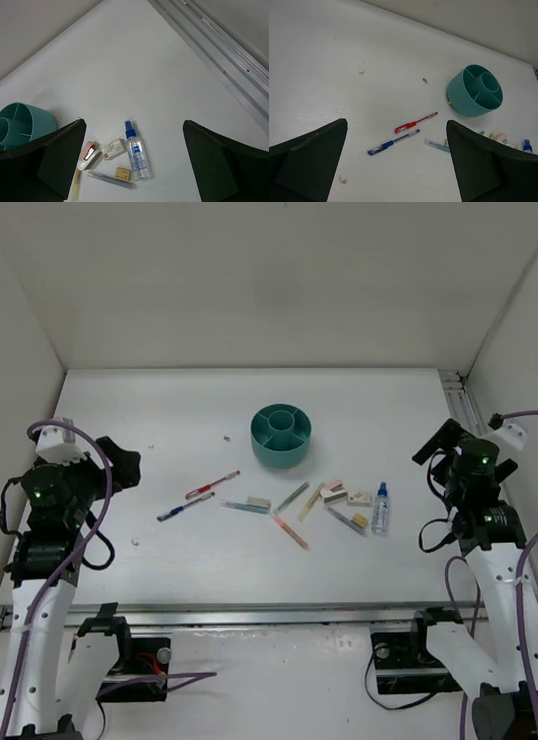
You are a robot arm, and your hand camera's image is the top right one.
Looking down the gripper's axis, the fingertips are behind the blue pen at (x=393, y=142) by 4.0 inches.
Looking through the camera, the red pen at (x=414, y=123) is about 17.5 inches away.
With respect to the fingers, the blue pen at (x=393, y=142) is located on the left.
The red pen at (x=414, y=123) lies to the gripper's right.
